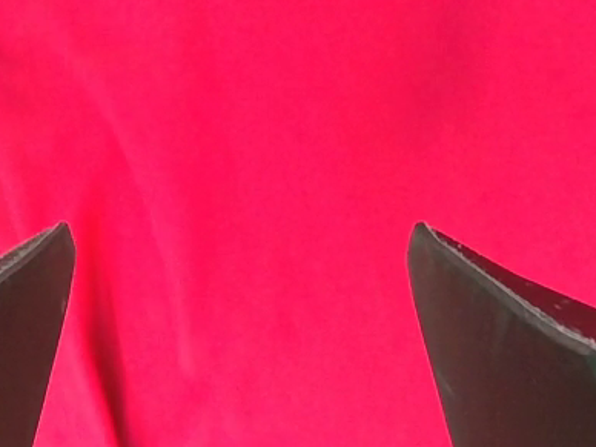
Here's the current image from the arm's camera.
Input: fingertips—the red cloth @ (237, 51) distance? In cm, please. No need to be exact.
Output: 13 centimeters.
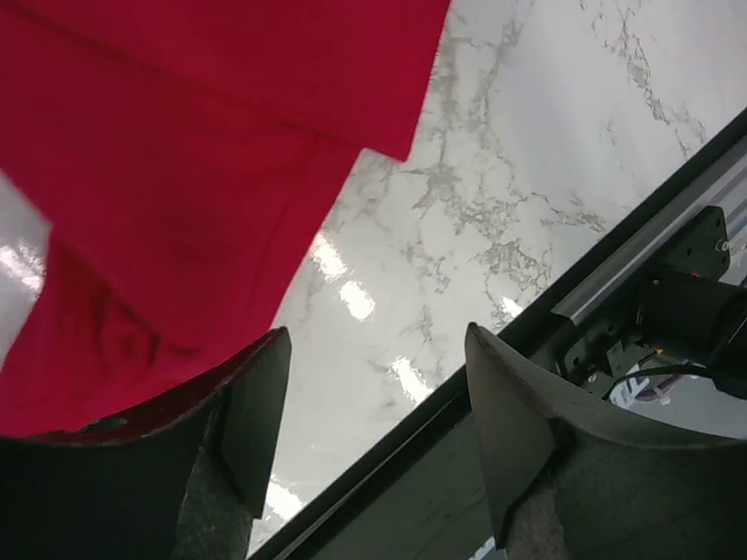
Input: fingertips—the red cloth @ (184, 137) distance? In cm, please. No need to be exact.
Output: 12 centimeters.
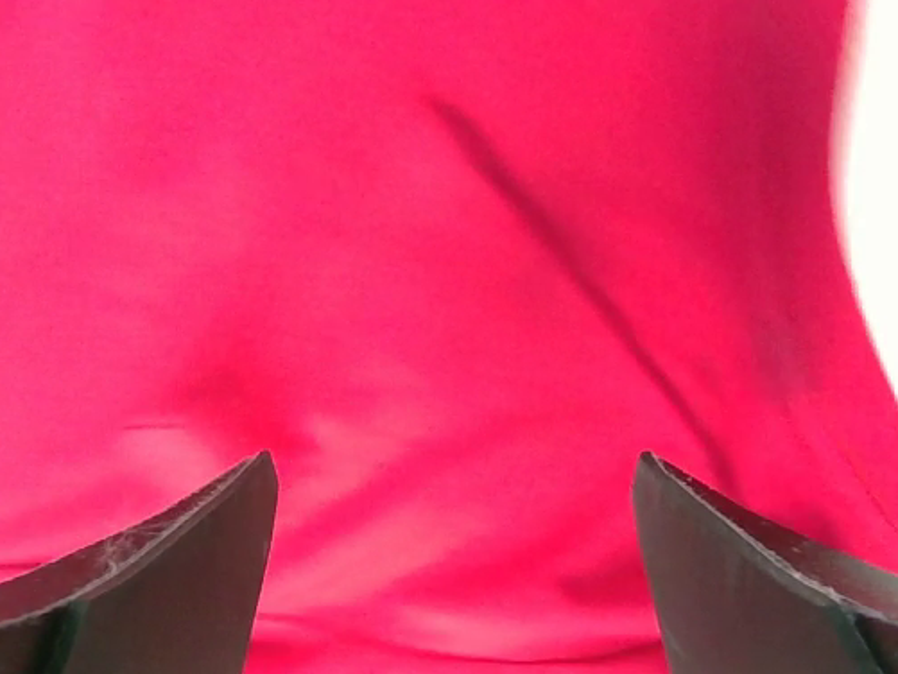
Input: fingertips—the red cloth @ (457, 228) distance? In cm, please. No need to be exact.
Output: 7 centimeters.
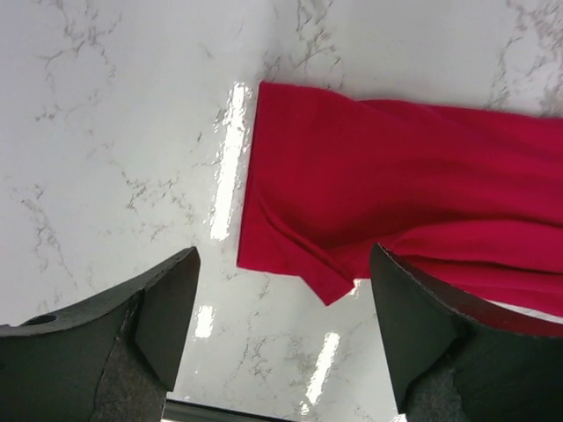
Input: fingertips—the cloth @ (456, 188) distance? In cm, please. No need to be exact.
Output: 16 centimeters.
